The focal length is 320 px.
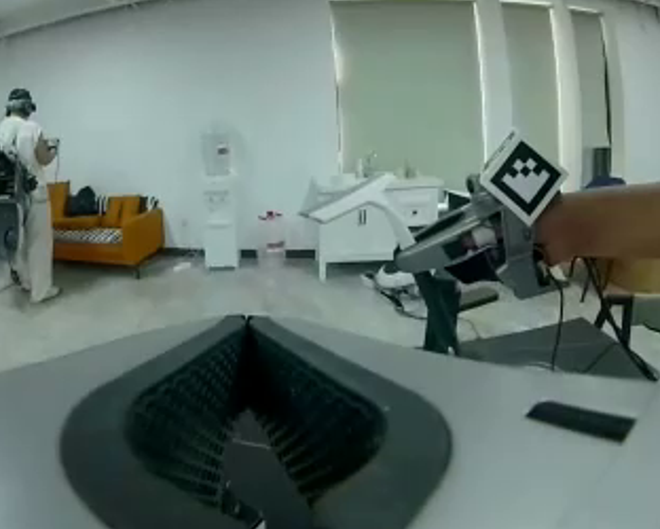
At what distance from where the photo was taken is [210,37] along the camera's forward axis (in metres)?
2.527

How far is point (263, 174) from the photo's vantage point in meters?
3.150

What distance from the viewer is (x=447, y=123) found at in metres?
3.216

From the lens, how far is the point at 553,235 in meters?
0.310

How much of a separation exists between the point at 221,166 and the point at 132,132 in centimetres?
120.7

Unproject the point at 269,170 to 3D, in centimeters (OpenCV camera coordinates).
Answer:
(-60.6, -95.0, 313.9)

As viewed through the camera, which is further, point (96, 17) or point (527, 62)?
point (527, 62)

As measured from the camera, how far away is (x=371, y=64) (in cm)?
287.9

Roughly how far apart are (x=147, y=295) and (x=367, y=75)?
300.9 cm

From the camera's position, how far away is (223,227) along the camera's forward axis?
297.1 centimetres

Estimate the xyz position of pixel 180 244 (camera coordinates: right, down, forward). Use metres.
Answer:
(-1.667, -0.162, 3.397)

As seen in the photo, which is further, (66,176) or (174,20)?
(66,176)

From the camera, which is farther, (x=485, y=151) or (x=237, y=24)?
(x=485, y=151)

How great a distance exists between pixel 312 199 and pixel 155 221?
171.0 centimetres

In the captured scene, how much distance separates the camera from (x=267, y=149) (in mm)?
3053

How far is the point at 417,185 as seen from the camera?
111.02 inches

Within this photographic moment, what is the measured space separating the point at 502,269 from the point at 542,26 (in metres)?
4.469

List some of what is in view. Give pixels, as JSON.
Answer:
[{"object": "squeegee", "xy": [352, 206]}]
